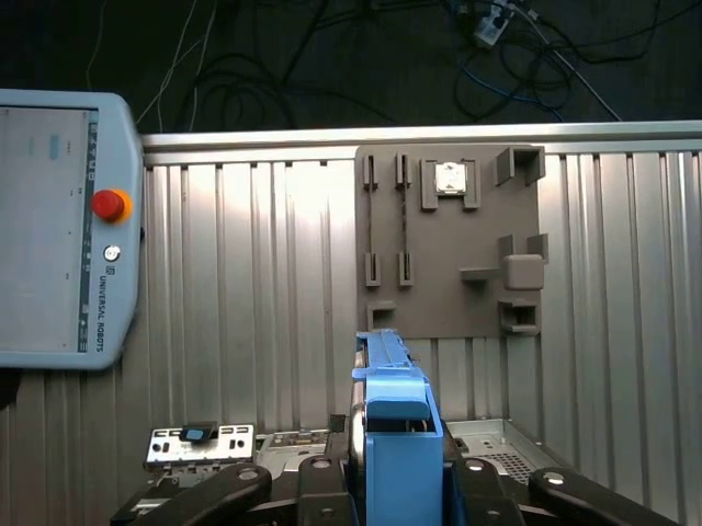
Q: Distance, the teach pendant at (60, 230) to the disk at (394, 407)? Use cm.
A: 47.4
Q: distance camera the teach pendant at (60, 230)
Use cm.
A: 45.6
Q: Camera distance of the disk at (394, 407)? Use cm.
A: 11.4
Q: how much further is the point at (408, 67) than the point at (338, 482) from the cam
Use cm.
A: 119.9
